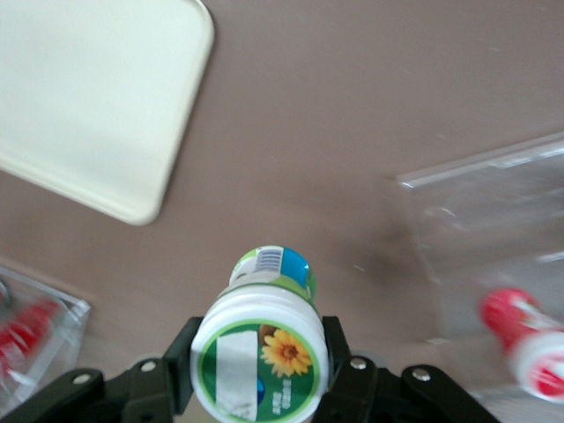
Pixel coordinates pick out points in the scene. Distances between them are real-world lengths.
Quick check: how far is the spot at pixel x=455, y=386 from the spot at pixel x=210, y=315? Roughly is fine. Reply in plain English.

It's about 9 cm.

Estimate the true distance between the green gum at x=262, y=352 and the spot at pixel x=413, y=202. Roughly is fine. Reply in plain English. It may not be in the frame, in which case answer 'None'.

About 32 cm, straight-line.

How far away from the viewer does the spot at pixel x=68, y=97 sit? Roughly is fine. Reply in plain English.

Close to 39 cm.

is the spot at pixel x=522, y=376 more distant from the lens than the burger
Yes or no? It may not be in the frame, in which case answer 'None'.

None

